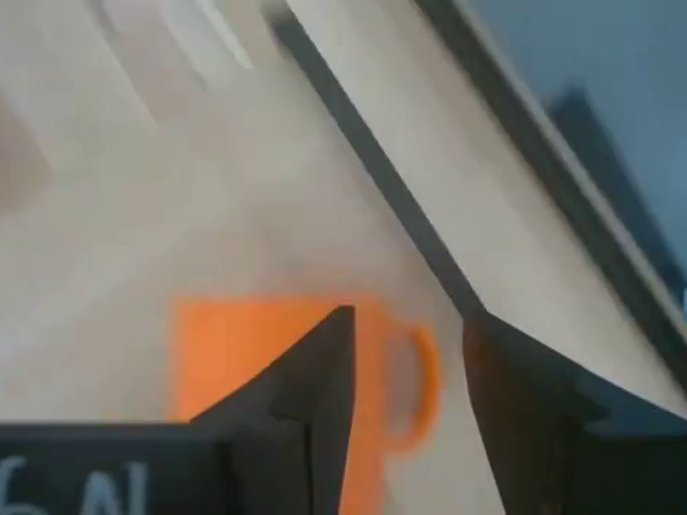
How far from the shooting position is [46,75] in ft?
1.103

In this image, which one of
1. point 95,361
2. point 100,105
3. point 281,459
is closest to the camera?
point 281,459

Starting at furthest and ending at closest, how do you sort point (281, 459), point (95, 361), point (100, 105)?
1. point (100, 105)
2. point (95, 361)
3. point (281, 459)

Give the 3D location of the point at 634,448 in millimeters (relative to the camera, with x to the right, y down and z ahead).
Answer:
(32, 21, 49)

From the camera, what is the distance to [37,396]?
24.5 cm

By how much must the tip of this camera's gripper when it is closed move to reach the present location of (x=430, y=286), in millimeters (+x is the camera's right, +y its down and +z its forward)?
(29, -3, 139)

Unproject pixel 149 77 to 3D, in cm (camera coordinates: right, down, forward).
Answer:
(-14.3, -13.3, 35.2)

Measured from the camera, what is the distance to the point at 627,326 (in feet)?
1.213

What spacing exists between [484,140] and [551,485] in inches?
13.80

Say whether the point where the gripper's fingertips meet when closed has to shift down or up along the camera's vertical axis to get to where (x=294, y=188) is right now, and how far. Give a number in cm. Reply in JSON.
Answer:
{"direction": "up", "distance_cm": 5.6}

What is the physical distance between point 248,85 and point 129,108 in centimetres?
13.6

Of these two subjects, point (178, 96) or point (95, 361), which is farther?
point (178, 96)

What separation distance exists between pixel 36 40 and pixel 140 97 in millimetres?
79

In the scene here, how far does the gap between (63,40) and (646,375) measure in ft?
1.691

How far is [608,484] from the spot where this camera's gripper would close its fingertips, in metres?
0.058

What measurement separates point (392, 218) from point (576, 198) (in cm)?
21.1

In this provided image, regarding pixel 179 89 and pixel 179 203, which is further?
pixel 179 89

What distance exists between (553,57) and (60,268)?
0.427 m

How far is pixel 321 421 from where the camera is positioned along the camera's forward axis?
7.1 centimetres

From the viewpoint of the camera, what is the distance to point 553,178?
0.379 metres

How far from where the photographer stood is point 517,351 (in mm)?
82

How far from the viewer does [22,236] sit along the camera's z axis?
10.04 inches

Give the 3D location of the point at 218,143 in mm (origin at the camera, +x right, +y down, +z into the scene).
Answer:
(-67, -62, 256)

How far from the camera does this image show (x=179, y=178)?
10.04 inches

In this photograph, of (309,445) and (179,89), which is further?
(179,89)

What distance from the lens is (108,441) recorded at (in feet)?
0.116

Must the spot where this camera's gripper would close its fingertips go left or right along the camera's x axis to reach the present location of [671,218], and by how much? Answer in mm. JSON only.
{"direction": "right", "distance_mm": 261}
